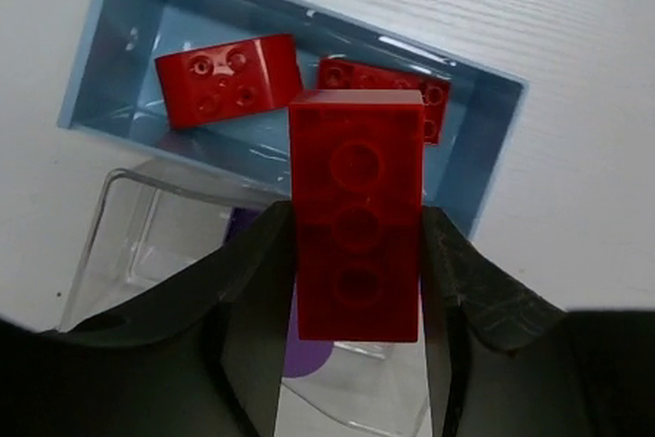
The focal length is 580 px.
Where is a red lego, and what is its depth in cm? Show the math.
Pixel: (355, 140)
Opposite edges: (296, 215), (419, 215)
Span in the image = 419 − 296 = 123 px
True span ≈ 3.0 cm
Depth = focal length × true span / span in the image = 580 × 3.0 / 123 = 14.1 cm
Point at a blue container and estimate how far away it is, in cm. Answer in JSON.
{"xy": [157, 5], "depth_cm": 26.6}
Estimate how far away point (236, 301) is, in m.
0.09
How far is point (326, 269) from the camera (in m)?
0.15
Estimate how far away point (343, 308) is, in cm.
15.0
